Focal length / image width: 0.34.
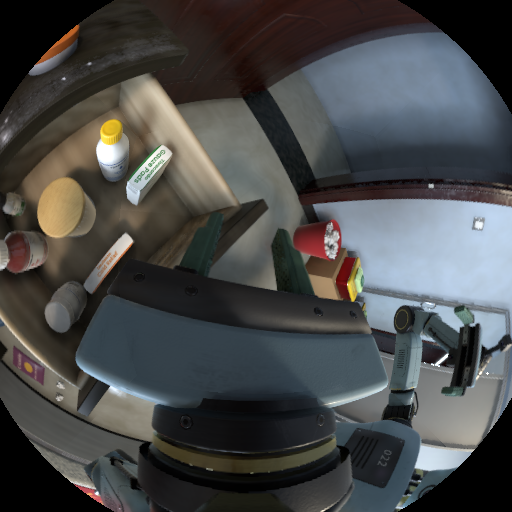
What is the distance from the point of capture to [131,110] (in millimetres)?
171

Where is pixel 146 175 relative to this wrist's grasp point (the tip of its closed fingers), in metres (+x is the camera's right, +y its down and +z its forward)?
(-0.127, -0.076, 0.020)

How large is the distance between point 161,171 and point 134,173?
6.6cm

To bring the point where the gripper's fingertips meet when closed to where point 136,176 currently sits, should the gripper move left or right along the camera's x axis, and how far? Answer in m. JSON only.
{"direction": "left", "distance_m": 0.137}

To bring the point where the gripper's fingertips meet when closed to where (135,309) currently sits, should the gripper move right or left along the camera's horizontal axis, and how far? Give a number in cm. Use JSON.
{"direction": "left", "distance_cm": 3.1}

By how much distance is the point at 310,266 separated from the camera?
1.340m

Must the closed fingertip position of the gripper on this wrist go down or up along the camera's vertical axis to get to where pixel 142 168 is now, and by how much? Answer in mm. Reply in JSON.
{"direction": "up", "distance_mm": 85}

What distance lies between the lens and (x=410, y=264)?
0.951 meters

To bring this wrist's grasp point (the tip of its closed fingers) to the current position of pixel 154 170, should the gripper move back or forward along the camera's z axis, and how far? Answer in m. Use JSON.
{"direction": "forward", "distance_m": 0.025}

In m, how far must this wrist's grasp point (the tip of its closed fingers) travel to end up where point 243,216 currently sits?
0.051

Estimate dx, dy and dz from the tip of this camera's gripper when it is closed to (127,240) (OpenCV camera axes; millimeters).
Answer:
(-172, 1, 48)

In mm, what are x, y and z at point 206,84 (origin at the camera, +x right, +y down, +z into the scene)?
(-236, -819, 532)

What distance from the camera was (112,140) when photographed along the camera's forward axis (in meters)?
0.117

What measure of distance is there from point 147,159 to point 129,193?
5.9cm

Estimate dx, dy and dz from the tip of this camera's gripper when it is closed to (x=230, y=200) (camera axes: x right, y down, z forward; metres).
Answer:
(-0.025, -0.047, 0.060)

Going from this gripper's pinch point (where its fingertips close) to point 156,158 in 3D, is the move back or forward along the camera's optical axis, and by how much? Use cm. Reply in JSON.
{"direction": "forward", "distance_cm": 2.4}

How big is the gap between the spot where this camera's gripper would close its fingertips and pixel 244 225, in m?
0.049

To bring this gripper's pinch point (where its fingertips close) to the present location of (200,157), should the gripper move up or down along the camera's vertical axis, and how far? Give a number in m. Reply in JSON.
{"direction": "up", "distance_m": 0.095}

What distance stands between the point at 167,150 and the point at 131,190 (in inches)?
2.76

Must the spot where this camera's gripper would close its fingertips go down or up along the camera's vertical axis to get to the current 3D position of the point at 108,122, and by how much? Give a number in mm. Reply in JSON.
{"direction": "up", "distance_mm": 123}
